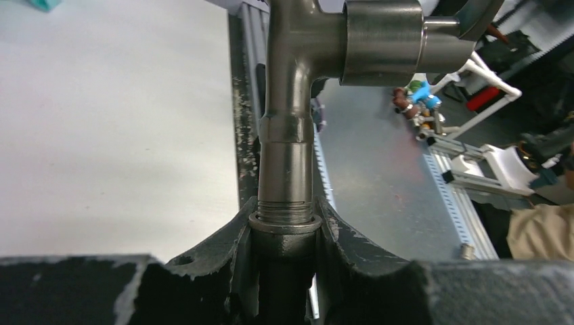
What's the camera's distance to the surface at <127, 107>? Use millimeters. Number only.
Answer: 389
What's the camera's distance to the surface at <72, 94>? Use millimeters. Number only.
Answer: 360
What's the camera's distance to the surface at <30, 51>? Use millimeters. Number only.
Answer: 360
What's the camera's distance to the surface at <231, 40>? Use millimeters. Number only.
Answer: 587
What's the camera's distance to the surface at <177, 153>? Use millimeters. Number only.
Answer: 394
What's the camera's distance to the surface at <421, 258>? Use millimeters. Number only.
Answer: 533
